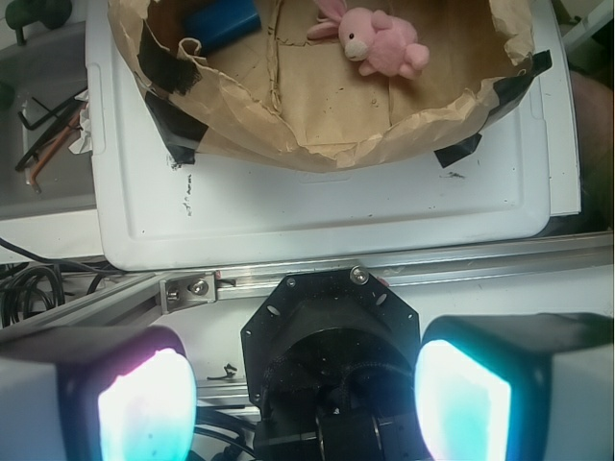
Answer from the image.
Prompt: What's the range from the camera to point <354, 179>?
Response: The camera is separated from point <354, 179> by 27.6 cm.

